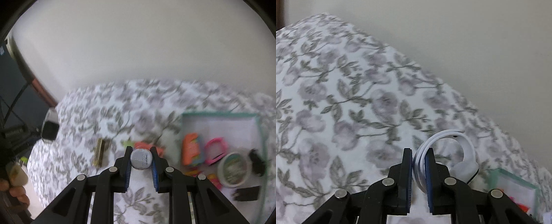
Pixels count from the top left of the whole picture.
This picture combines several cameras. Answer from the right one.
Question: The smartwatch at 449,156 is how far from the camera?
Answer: 31.7 cm

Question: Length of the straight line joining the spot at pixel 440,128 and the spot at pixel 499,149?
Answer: 20.7 cm

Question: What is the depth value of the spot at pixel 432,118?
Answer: 35.8 cm

